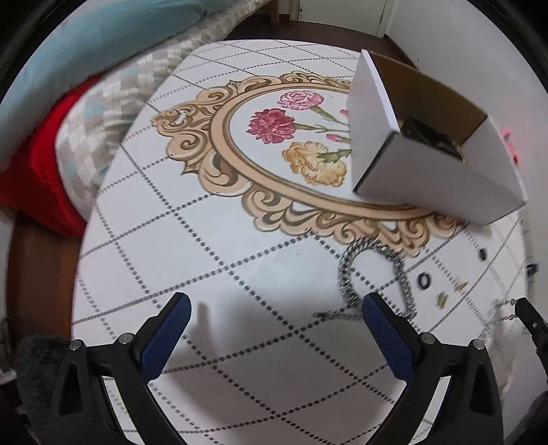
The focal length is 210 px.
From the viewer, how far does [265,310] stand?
0.126 m

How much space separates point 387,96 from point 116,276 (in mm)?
229

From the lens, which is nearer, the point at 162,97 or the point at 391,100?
the point at 391,100

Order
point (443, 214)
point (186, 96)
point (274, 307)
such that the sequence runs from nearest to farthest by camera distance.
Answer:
point (274, 307) < point (443, 214) < point (186, 96)

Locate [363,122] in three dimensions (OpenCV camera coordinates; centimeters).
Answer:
(6.4, -8.1, 13.0)

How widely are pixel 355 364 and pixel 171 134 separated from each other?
0.808 feet

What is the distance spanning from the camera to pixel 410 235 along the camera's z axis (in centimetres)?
14.2

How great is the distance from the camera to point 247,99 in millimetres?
182

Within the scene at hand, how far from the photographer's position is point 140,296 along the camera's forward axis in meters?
0.125

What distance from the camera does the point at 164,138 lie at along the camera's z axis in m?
0.167

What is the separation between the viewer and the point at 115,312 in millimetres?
119

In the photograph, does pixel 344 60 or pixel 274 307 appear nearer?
pixel 274 307

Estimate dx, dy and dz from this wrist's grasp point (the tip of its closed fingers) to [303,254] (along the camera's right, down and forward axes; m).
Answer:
(0.018, -0.020, 0.006)

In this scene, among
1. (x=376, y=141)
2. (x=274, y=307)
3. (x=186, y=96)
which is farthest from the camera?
(x=186, y=96)

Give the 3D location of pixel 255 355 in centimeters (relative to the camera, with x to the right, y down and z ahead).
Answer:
(-1.3, 7.8, 11.7)

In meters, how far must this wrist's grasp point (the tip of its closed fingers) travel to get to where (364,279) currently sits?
0.061

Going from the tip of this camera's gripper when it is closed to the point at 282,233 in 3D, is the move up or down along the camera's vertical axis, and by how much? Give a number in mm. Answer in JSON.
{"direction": "up", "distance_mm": 34}

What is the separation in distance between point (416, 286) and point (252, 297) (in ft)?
0.402

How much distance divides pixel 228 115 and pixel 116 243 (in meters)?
0.152

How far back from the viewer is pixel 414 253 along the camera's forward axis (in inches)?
5.42

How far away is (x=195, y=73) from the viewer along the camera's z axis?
20.3 cm

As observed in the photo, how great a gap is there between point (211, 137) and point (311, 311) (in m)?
0.161

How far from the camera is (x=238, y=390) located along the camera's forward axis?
10.9 cm

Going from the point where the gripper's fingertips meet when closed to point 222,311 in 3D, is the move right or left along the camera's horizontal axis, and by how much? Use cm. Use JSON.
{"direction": "left", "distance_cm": 3.4}

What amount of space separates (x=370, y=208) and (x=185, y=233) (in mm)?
137

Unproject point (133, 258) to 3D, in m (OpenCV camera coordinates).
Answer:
(-0.109, 0.020, 0.133)

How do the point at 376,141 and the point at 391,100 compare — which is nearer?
the point at 376,141
